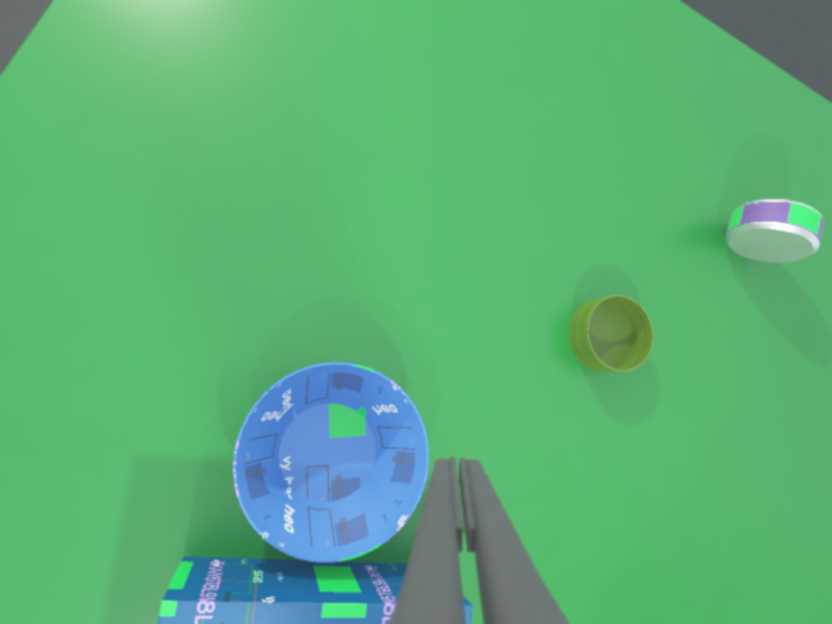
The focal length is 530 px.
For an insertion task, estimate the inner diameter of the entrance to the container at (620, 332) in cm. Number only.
7.2
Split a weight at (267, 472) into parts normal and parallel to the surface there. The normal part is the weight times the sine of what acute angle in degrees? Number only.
36
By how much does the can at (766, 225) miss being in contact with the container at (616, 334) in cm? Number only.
14.9
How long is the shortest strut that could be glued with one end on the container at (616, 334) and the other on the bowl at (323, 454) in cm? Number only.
18.7
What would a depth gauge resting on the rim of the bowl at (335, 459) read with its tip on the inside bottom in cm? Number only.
5.0
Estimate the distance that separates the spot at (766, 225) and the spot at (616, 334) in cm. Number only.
18.7
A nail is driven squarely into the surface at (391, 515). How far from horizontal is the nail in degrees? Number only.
29
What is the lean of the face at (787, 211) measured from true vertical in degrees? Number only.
57
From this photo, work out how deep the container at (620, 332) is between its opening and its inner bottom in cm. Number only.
3.0
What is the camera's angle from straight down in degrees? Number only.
17
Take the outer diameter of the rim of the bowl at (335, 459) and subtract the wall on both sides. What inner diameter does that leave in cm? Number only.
14.7
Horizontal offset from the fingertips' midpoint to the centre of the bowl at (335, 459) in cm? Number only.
3.5
